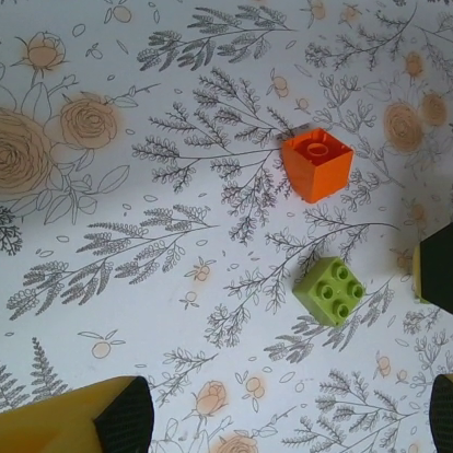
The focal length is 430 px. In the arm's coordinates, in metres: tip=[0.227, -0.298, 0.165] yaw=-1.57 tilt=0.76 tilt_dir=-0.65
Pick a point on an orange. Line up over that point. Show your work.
Orange: pixel (316, 165)
Spot straight below the gripper: (145, 339)
Error right in the picture ≈ 0.086 m
Error up in the picture ≈ 0.096 m
Picture right, in the arm's axes = (cos(yaw), sin(yaw)) = (cos(-1.57), sin(-1.57)) = (0.001, -1.000)
Picture up, in the arm's axes = (-sin(yaw), cos(yaw)) = (1.000, 0.001)
Move = error right × picture right + error up × picture up = 0.086 × (0.001, -1.000) + 0.096 × (1.000, 0.001) = (0.096, -0.086) m
Goal = tip + move = (0.227, -0.298) + (0.096, -0.086) = (0.323, -0.384) m
Length of the move = √(0.096² + (-0.086)²) = 0.129 m
Lined up to begin with (within 0.02 m)? 0.129 ≥ 0.02, so no
